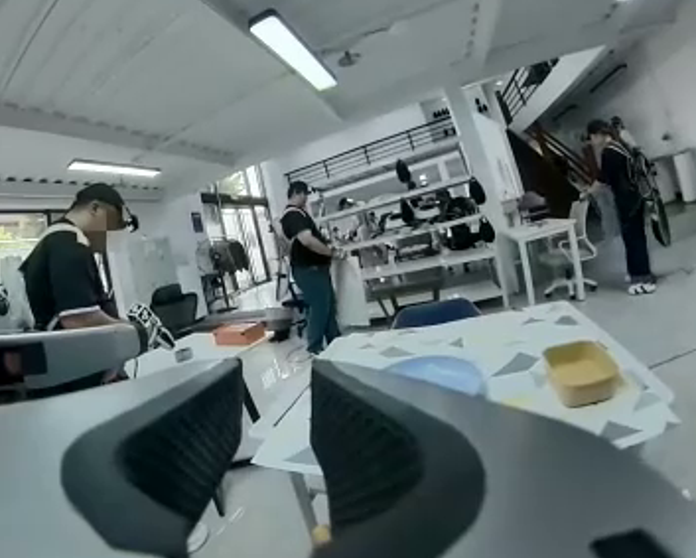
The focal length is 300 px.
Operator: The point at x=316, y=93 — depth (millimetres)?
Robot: 2743
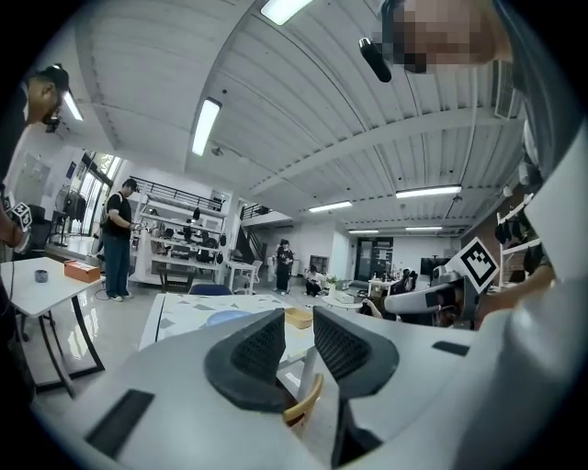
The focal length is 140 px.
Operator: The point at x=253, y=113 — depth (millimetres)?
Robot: 1451
